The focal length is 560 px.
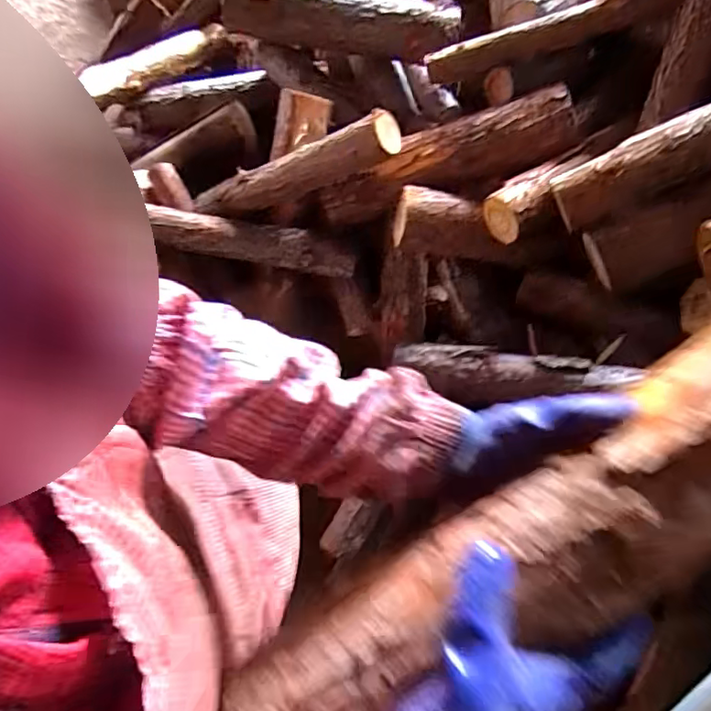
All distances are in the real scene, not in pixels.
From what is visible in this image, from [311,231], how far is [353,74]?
0.454 meters

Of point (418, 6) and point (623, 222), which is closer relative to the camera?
point (623, 222)

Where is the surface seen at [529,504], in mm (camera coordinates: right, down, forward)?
(107, 92, 348)

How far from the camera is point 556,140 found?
3.527ft

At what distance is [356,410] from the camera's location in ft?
1.231

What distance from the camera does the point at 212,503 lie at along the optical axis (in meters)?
0.531

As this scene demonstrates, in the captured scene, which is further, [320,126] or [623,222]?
[320,126]

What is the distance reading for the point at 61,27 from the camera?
188.2 centimetres

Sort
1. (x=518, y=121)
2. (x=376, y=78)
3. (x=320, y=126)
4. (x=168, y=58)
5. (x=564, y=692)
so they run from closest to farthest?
(x=564, y=692), (x=518, y=121), (x=320, y=126), (x=376, y=78), (x=168, y=58)

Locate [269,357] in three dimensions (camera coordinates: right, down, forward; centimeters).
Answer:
(-5.5, 0.1, 36.0)

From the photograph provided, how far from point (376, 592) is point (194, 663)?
0.117 metres

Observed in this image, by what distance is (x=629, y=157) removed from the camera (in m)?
0.901

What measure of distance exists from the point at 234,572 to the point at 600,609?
0.325 meters

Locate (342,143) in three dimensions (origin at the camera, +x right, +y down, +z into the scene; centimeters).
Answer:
(-2.4, -38.9, 103.1)

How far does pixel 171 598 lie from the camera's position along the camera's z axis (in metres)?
0.295

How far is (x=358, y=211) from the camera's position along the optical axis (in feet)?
3.895

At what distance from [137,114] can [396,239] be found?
827mm

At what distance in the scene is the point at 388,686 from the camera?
330 mm

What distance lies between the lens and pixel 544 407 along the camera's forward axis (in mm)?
364

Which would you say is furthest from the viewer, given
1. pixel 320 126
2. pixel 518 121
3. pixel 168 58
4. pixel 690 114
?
pixel 168 58

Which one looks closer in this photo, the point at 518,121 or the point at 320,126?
the point at 518,121

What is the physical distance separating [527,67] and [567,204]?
412 mm

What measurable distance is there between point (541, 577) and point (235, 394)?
0.210 metres
